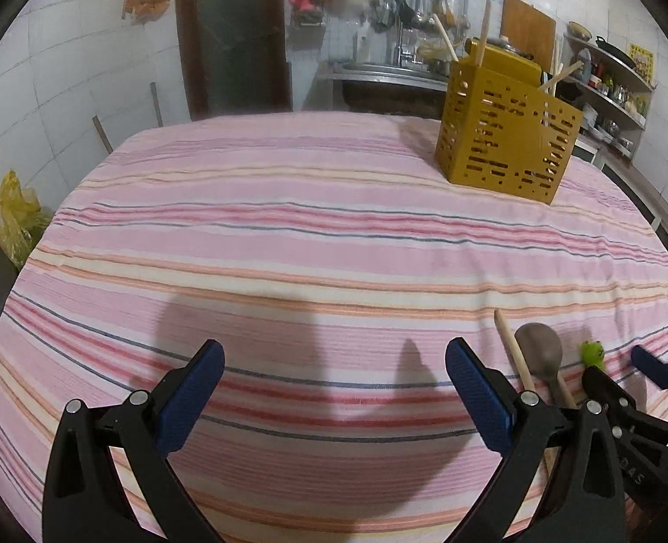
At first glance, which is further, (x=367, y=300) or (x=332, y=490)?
(x=367, y=300)

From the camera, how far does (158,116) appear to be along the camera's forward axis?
1.25 m

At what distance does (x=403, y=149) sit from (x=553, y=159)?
188 millimetres

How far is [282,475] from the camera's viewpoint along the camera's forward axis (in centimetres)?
9.4

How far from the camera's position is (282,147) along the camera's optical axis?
28.8 centimetres

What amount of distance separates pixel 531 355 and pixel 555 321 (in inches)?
1.74

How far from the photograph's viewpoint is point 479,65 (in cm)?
16.2

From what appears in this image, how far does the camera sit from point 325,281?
166 mm

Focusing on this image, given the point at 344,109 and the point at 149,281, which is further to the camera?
the point at 344,109

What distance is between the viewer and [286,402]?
11.8 centimetres

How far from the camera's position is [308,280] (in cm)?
16.7

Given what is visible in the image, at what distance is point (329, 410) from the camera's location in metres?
0.12

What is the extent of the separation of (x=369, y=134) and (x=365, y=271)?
0.775 feet

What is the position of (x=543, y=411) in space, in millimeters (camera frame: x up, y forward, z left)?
(-42, 53, -62)

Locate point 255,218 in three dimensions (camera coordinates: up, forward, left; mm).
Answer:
(41, 203, 62)

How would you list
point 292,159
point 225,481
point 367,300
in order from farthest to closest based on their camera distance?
point 292,159, point 367,300, point 225,481

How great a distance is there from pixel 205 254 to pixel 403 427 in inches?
6.51

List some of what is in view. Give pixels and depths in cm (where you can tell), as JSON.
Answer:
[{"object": "yellow slotted utensil holder", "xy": [506, 132], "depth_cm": 20.3}, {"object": "pink striped cloth", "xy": [316, 233], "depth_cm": 19.4}, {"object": "yellow bag", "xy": [15, 220]}, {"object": "brown spoon", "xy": [541, 351], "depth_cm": 12.8}, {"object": "wooden chopstick", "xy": [513, 346], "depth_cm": 13.5}, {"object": "green frog-handled utensil", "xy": [593, 353]}]
